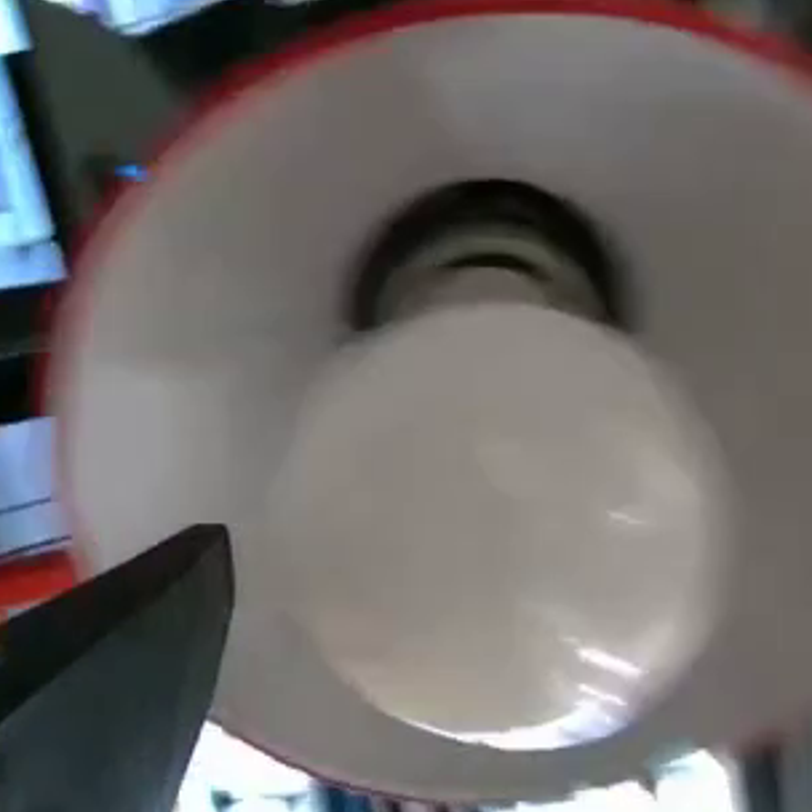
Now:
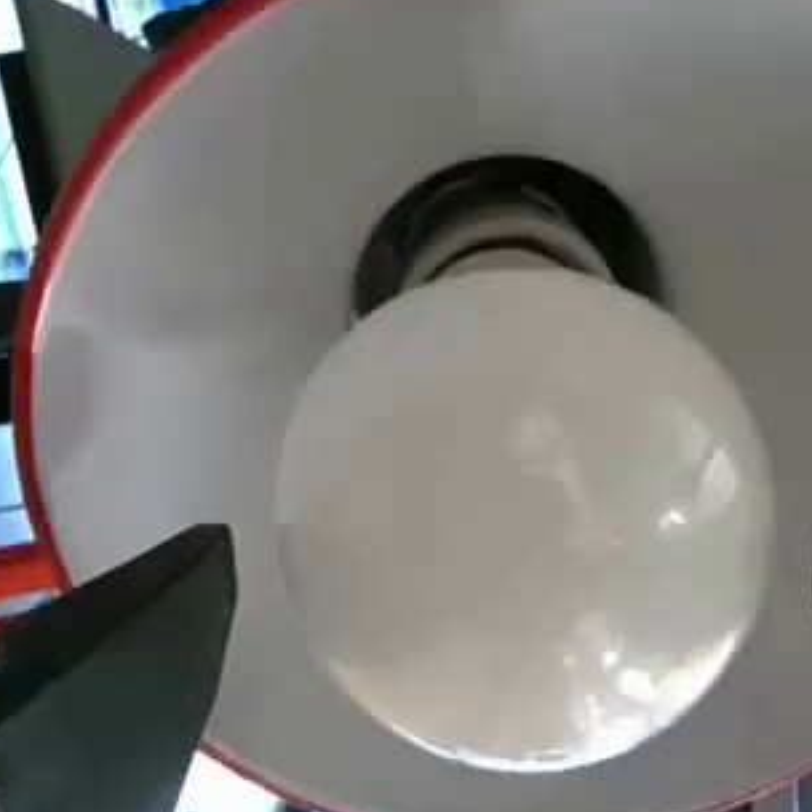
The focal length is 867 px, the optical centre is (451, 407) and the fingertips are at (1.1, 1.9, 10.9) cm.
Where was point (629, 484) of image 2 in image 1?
[590, 493]
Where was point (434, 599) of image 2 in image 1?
[413, 588]
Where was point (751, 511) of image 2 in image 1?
[707, 515]
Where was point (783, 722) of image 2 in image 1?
[769, 684]
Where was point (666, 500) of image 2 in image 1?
[626, 506]
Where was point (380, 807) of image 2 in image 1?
[392, 779]
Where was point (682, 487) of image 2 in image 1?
[641, 494]
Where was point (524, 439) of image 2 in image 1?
[490, 457]
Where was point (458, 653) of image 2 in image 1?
[436, 633]
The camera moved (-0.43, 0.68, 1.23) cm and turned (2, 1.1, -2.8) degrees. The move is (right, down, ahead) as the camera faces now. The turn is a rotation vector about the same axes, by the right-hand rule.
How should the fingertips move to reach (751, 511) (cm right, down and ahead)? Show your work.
In image 1: (707, 515)
Lens distortion: small
With the camera's turn undone = (707, 515) rotated by (-2, -1.1, 2.8) degrees = (684, 557)
Shift in x = 684 - 751 = -67 px
Pixels from centre = 684 - 451 = 233 px
Depth = (focal length * move right - pixels from centre * move ahead) / shift = (867 * (-0.43) - 233 * 1.23) / (-67) = (-372.81 - 286.59) / (-67) = -659.4 / (-67) = 9.8 cm
Right of the camera = (x - centre x) * depth / focal length = (751 - 451) * 9.8 / 867 = 3.4 cm
Down from the camera = (y - centre y) * depth / focal length = (511 - 407) * 9.8 / 867 = 1.2 cm
From the fingertips = (right, down, depth) - fingertips = (3.4, 1.2, 9.8) - (1.1, 1.9, 10.9) = (2.3, -0.7, -1.1) cm
Between the fingers? maybe
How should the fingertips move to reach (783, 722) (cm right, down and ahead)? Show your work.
In image 1: (769, 684)
Lens distortion: small
With the camera's turn undone = (769, 684) rotated by (-2, -1.1, 2.8) degrees = (739, 731)
Shift in x = 739 - 783 = -44 px
Pixels from centre = 739 - 451 = 288 px
Depth = (focal length * move right - pixels from centre * move ahead) / shift = (867 * (-0.43) - 288 * 1.23) / (-44) = (-372.81 - 354.24) / (-44) = -727.05 / (-44) = 16.5 cm
Right of the camera = (x - centre x) * depth / focal length = (783 - 451) * 16.5 / 867 = 6.3 cm
Down from the camera = (y - centre y) * depth / focal length = (722 - 407) * 16.5 / 867 = 6.0 cm
From the fingertips = (right, down, depth) - fingertips = (6.3, 6.0, 16.5) - (1.1, 1.9, 10.9) = (5.2, 4.1, 5.6) cm
Between the fingers? no
